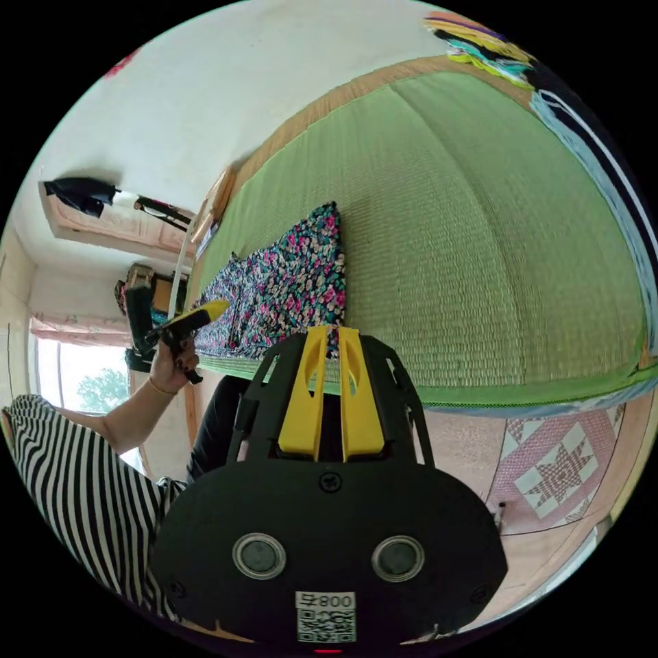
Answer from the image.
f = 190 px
**Question:** Give the depth of point (378, 186) relative to the camera. A rough figure will do.
**Answer:** approx. 9 inches

**Question:** Estimate depth: point (438, 446). A rough figure will do.
**Answer:** approx. 26 inches

**Question:** Point (267, 297) and point (296, 421): which is further from the camera?
**Answer:** point (267, 297)

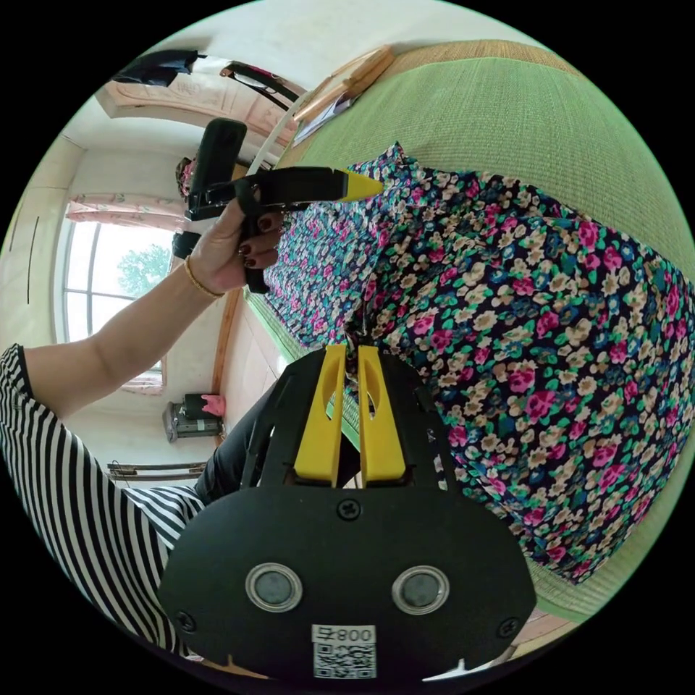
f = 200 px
**Question:** Give the depth of point (504, 354) relative to the camera. A rough figure will do.
**Answer:** approx. 4 inches

**Question:** Estimate depth: point (297, 396). A rough figure will do.
**Answer:** approx. 3 inches

**Question:** Point (402, 314) and point (265, 381): which is further from the camera?
**Answer:** point (265, 381)

